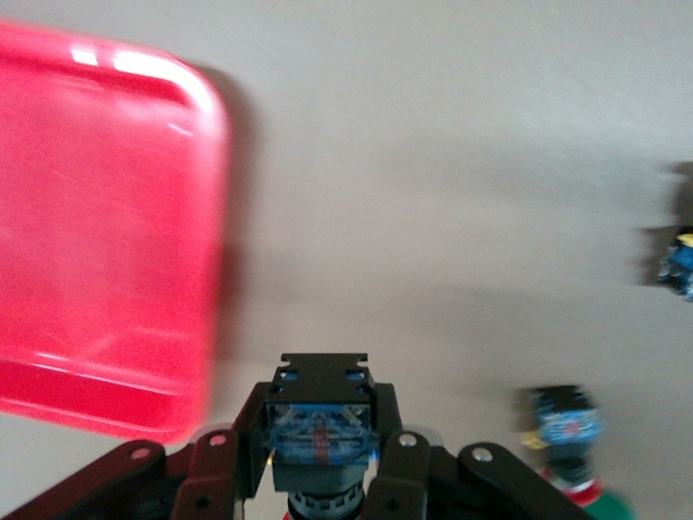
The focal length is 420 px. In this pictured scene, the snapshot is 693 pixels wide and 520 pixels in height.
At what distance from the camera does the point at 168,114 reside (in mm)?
256

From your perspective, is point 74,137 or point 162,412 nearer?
point 74,137

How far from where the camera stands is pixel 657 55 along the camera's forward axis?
227 mm

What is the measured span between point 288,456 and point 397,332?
0.171m

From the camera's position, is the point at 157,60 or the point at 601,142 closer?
the point at 157,60

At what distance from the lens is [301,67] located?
0.244 meters

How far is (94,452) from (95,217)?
8.18 inches

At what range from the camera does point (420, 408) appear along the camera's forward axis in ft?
1.024

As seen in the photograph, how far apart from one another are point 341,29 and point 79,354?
0.980 ft

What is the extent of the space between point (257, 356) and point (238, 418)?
18.0cm

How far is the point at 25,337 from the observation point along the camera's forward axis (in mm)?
319

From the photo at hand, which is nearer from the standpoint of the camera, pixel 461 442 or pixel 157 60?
pixel 157 60

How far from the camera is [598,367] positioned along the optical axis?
11.44 inches

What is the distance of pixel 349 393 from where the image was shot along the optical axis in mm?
136

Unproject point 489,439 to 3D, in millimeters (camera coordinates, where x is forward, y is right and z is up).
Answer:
(316, 106, -132)

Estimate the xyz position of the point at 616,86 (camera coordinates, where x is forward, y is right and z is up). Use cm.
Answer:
(23.3, 15.0, 10.0)

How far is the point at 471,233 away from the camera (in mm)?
268

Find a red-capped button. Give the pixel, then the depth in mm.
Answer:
(322, 428), 131 mm
